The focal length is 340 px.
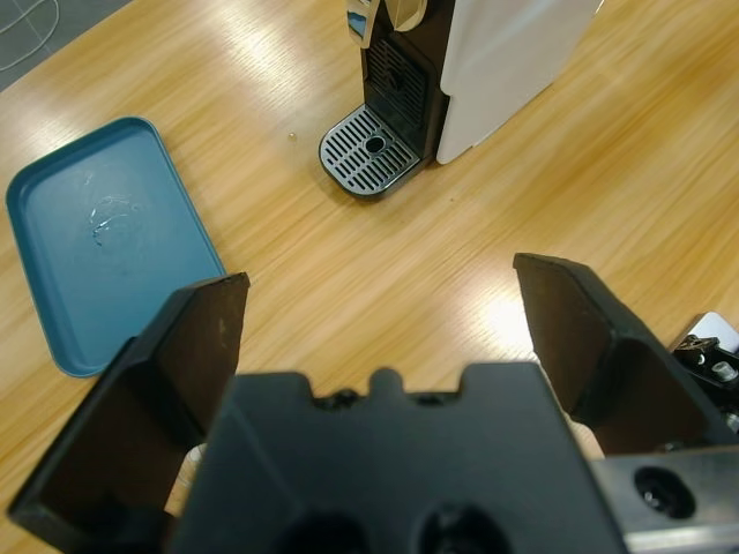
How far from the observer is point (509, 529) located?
0.127 ft

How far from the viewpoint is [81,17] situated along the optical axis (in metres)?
1.318

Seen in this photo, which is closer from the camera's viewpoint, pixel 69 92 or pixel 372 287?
pixel 372 287

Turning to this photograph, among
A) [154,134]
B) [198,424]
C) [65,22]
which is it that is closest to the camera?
[198,424]

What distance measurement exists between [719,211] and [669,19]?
0.831 feet

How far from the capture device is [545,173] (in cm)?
35.2

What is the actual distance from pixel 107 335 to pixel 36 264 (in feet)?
0.358

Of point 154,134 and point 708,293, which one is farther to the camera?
point 154,134

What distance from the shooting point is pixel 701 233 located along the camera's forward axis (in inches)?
13.25

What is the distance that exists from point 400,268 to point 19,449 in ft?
1.274

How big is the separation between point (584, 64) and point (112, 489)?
517mm

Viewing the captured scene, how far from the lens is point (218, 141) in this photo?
0.361 metres

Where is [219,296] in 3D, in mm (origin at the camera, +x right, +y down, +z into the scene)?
(-47, -1, 102)

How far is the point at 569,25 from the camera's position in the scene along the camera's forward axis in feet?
0.922

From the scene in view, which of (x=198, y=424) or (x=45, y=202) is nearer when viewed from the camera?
(x=198, y=424)

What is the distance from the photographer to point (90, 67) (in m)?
0.379

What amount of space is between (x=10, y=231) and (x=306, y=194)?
0.307 m

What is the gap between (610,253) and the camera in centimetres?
33.4

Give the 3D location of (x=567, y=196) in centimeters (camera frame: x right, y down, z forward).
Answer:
(19.2, -10.4, 34.6)

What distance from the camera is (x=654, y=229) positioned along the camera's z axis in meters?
0.338

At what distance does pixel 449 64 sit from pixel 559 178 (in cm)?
19.3

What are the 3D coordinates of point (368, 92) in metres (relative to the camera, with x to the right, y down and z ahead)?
(-0.008, -0.190, 0.315)

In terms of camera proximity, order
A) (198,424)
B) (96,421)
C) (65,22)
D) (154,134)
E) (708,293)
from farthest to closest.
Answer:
(65,22), (154,134), (708,293), (198,424), (96,421)
